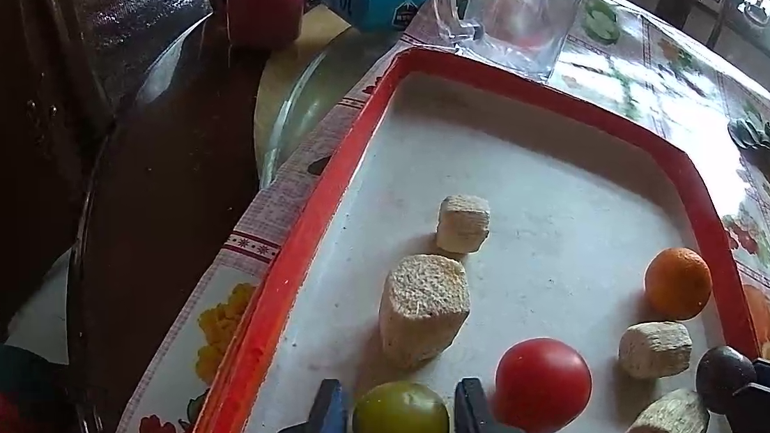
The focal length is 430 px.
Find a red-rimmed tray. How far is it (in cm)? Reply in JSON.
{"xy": [573, 180], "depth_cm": 23.0}
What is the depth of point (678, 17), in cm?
103.7
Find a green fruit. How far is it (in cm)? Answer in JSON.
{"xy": [403, 425], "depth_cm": 10.9}
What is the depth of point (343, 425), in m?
0.111
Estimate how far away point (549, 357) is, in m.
0.128
